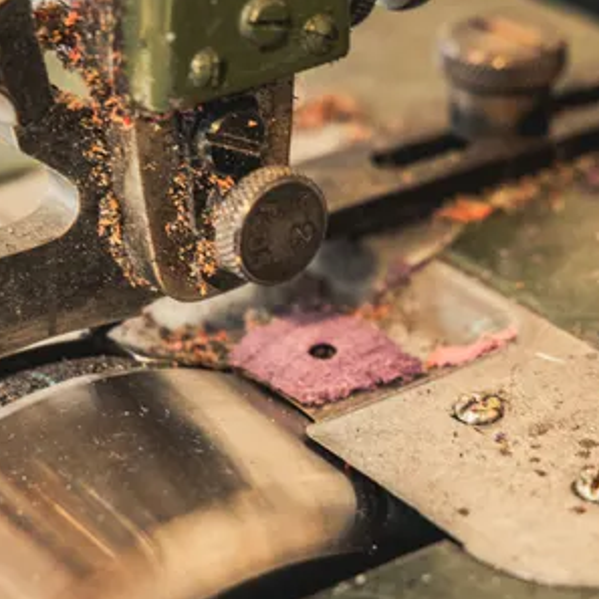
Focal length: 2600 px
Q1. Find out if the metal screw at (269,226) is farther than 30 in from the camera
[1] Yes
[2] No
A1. [2]

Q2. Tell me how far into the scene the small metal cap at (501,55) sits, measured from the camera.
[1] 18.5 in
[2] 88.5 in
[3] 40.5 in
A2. [1]

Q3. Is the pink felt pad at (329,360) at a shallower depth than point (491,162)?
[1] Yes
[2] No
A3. [1]

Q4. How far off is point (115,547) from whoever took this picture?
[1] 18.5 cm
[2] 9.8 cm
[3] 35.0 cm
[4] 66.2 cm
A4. [3]

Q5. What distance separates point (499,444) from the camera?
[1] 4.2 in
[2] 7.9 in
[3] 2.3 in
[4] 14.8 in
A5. [4]

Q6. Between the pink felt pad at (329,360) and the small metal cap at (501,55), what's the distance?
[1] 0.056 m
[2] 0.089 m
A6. [2]

